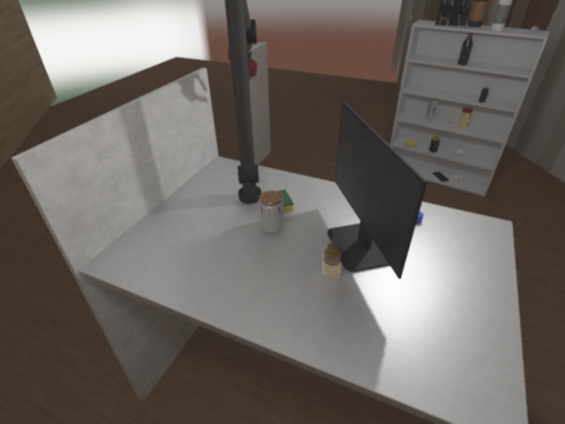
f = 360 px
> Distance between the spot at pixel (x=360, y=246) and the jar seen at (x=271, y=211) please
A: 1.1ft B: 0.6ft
A
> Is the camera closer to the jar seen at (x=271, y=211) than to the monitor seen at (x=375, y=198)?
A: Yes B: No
B
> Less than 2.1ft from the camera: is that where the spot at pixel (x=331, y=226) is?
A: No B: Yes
A
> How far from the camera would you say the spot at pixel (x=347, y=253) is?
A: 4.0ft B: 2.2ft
A
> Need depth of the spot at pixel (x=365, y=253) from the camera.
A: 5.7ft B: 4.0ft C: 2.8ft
B
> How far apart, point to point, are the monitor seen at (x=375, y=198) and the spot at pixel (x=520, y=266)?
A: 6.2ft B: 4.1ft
A
